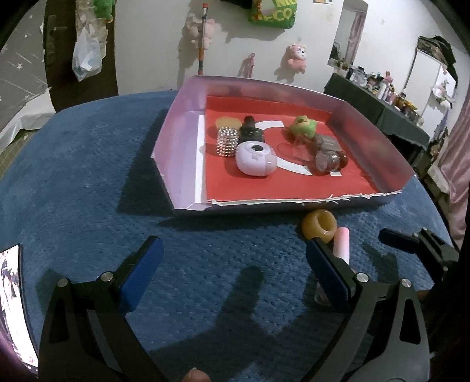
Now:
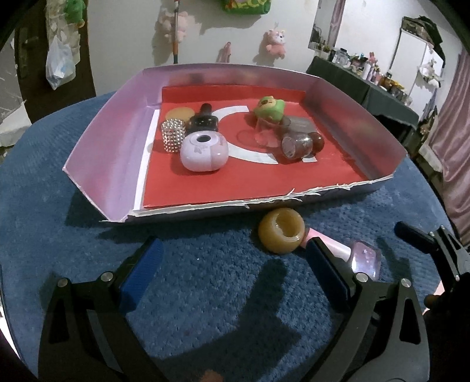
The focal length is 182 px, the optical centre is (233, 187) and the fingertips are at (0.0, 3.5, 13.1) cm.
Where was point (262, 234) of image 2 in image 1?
[305, 228]
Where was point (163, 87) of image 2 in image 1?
[208, 95]
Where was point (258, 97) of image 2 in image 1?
[291, 114]
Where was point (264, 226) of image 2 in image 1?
[307, 222]
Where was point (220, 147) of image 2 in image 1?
[271, 157]
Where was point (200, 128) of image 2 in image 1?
[248, 138]
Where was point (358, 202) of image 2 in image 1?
[373, 211]
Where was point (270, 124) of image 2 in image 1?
[306, 141]
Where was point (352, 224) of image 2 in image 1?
[368, 228]
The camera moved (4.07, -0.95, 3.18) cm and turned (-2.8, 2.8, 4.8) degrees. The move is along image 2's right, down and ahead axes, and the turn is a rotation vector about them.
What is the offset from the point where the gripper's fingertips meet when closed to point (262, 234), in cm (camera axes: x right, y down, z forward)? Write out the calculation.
Match in image 1: (305, 228)
Lens distortion: too large to triangulate
Depth ≈ 12.9 cm
Right of the camera ≈ 2.2 cm
Down from the camera ≈ 3.4 cm
From the fingertips = (right, down, depth) − fingertips = (2.2, 3.4, 12.9) − (0.0, 3.5, 13.1) = (2.2, -0.1, -0.2) cm
Would the fingertips close on that exact spot? maybe
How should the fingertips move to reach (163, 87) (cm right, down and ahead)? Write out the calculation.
Match in image 1: (208, 95)
Lens distortion: too large to triangulate
Depth ≈ 23.7 cm
Right of the camera ≈ -10.8 cm
Down from the camera ≈ -15.7 cm
From the fingertips = (right, down, depth) − fingertips = (-10.8, -15.7, 23.7) − (0.0, 3.5, 13.1) = (-10.8, -19.2, 10.6) cm
Would the fingertips close on that exact spot? no
